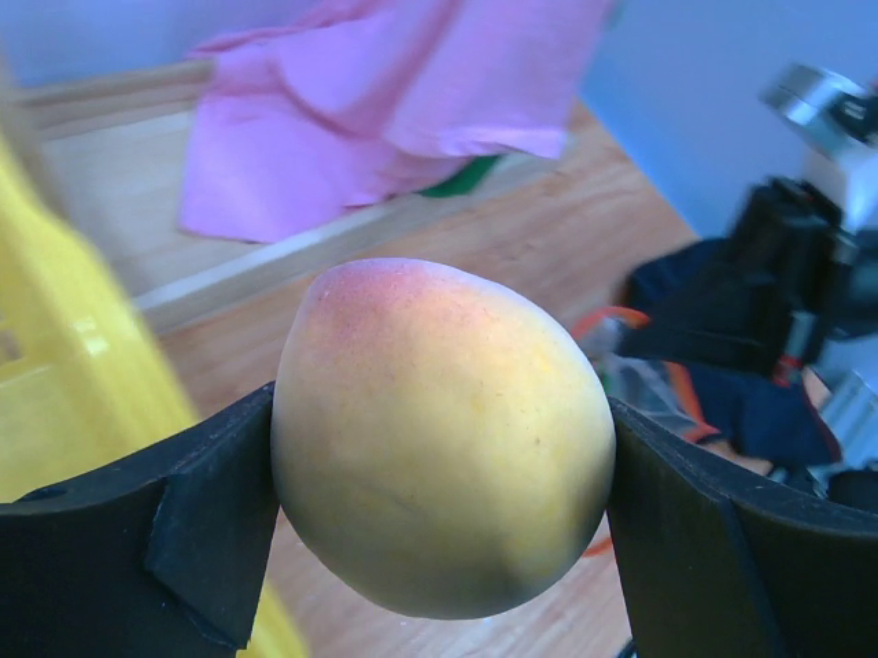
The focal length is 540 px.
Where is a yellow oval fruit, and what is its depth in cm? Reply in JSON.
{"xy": [443, 439], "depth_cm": 9.6}
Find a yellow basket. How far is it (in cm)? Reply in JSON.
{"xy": [102, 405], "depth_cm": 21.4}
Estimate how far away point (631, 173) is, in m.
0.766
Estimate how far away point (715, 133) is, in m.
0.724
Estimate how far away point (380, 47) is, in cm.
49.5
